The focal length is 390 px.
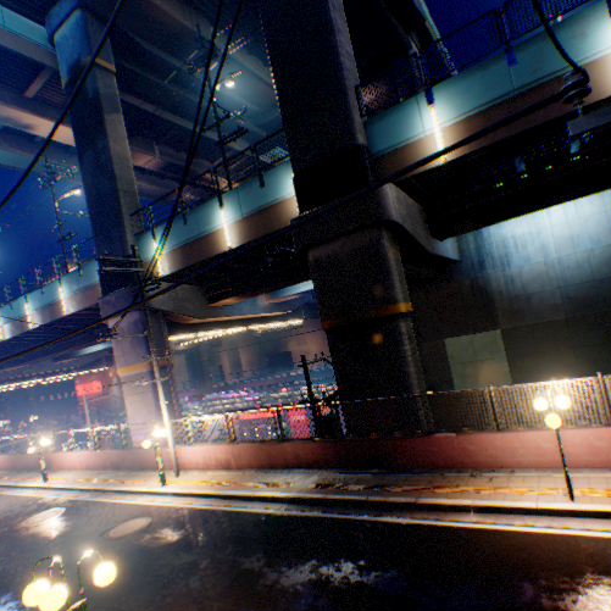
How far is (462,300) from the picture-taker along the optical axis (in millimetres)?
21017

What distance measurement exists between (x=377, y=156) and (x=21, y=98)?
26.7 meters

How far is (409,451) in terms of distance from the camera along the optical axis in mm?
11495

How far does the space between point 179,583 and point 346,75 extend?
631 inches

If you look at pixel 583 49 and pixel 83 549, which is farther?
pixel 83 549

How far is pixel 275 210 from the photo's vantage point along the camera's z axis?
55.4ft

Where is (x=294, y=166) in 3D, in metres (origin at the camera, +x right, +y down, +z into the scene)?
(-0.37, -5.36, 15.44)

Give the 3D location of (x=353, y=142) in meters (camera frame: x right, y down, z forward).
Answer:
(1.73, -5.76, 14.01)

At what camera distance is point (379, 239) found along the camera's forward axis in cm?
1357

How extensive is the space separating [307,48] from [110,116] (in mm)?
13331

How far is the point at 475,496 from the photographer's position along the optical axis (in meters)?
8.94

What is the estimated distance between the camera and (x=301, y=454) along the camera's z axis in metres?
13.7

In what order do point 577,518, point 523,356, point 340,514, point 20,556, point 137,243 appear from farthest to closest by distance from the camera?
point 137,243 > point 523,356 > point 20,556 > point 340,514 > point 577,518

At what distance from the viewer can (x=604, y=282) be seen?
17.4m

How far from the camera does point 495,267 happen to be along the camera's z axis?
20.0 m

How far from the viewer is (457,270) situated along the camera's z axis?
21.1 m

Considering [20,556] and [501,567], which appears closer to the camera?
[501,567]

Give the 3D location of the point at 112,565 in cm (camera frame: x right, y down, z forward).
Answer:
(-276, 375, 565)

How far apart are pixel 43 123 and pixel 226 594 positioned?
1287 inches

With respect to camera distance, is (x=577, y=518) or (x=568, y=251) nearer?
(x=577, y=518)

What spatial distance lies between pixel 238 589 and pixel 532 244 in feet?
63.0

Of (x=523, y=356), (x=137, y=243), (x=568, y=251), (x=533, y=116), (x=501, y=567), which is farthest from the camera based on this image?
(x=137, y=243)

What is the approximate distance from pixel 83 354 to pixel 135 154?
858 inches
